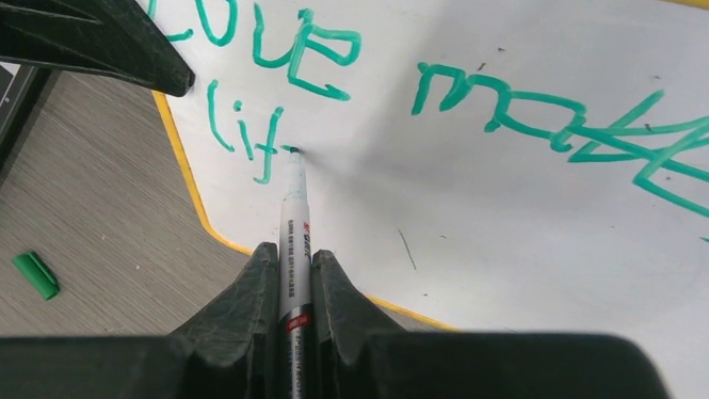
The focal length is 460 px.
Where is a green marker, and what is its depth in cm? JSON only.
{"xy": [28, 261], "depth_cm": 34.8}
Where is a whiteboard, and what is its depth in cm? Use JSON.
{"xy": [517, 109], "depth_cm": 13.0}
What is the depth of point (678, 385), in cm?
22.5
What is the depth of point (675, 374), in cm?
21.9
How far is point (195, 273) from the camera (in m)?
0.325
